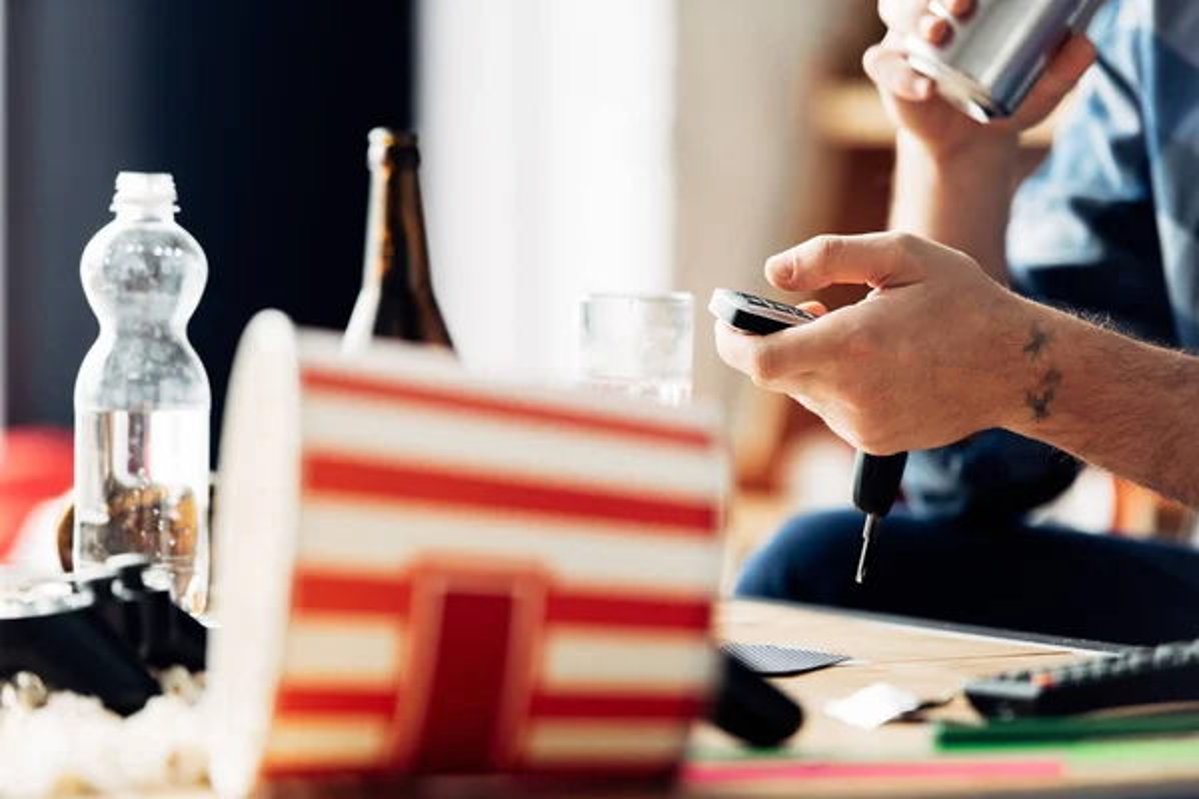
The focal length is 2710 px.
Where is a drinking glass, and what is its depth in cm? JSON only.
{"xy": [638, 344], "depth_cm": 150.6}
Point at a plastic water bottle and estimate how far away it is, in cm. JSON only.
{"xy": [144, 396], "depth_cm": 146.2}
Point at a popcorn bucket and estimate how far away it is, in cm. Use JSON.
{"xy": [452, 572], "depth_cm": 102.8}
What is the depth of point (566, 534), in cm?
104.3
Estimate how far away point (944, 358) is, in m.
1.493
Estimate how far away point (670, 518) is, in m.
1.056
